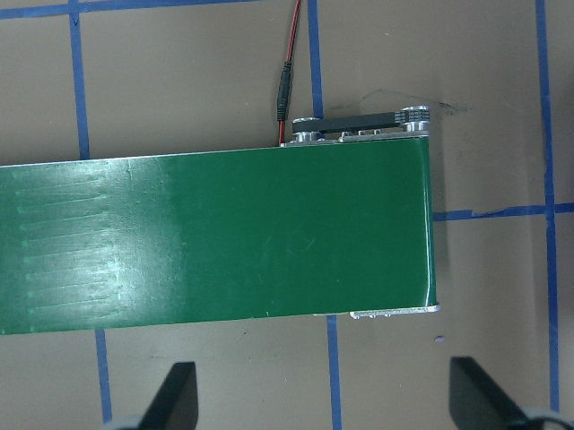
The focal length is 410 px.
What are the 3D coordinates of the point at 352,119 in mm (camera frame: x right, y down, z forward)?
(55, -84, 377)

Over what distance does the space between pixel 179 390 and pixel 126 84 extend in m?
0.377

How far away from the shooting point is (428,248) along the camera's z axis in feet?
1.221

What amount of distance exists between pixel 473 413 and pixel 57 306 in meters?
0.359

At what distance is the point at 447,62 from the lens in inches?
16.87

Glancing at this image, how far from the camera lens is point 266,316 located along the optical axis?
0.371 meters

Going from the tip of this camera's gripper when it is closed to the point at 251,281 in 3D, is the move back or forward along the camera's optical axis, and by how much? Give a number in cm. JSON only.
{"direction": "forward", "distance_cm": 21.1}

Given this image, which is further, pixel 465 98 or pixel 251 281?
pixel 465 98

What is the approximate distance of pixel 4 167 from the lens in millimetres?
363

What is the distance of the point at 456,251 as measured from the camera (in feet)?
1.440

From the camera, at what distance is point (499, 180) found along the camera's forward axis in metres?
0.436

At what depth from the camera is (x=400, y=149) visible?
36.6 centimetres

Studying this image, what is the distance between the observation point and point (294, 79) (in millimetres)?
426

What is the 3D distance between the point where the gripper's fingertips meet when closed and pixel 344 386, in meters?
0.315

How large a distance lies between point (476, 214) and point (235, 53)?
0.302 metres

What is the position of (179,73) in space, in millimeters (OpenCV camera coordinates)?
(-115, -143, 424)

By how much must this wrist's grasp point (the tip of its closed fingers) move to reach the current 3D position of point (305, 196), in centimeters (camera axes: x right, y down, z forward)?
(0.1, -7.4, 20.9)

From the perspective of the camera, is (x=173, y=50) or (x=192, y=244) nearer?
(x=192, y=244)

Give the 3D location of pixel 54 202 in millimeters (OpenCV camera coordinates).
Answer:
(-210, -8, 365)

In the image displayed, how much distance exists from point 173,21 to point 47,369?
387 mm

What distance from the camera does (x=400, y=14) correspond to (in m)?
0.425

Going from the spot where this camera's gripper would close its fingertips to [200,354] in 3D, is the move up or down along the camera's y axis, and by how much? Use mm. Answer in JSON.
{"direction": "down", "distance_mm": 91}

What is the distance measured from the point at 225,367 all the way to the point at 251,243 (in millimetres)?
159

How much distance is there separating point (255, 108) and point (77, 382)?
0.344 meters

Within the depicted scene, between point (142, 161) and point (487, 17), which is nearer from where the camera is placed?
point (142, 161)
